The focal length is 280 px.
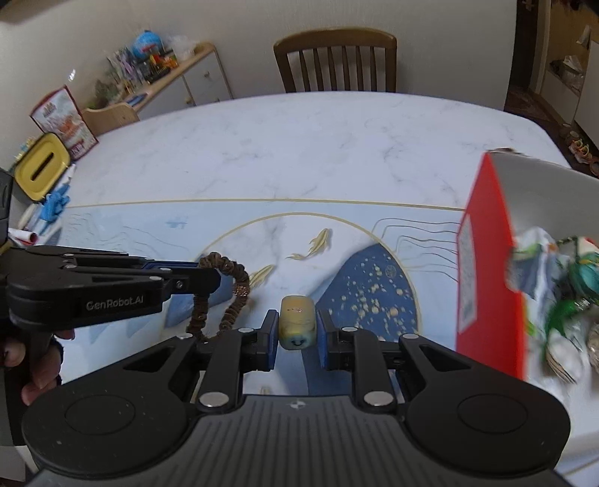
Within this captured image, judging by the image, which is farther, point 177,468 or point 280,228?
point 280,228

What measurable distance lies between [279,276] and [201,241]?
11.3 cm

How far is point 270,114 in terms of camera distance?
47.1 centimetres

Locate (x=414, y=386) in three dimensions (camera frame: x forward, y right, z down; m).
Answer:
(0.068, 0.034, 0.039)

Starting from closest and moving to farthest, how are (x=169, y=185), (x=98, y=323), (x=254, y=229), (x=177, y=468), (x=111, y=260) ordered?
1. (x=177, y=468)
2. (x=98, y=323)
3. (x=111, y=260)
4. (x=254, y=229)
5. (x=169, y=185)

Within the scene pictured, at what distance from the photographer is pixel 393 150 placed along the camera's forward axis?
0.353 metres

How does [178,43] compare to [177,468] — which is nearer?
[177,468]

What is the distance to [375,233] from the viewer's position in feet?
0.922

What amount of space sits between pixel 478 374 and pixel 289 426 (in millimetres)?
51

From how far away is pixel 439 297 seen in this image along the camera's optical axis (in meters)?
0.228

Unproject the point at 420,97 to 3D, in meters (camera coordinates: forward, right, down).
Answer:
(0.432, 0.232, -0.285)

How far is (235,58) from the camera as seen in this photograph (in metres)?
1.013

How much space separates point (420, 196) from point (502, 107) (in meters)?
1.169

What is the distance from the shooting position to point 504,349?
0.110 m

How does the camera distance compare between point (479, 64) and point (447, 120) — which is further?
point (479, 64)

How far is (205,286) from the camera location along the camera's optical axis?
195mm

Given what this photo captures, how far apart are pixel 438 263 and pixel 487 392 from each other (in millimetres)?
218

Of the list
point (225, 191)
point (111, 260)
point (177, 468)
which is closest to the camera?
point (177, 468)

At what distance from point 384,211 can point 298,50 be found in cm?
89.7

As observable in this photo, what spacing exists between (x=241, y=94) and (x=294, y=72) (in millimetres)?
333

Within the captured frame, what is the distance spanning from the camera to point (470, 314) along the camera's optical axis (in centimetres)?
17.9

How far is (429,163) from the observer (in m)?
0.327

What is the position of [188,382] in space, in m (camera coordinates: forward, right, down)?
(0.074, -0.033, 0.040)
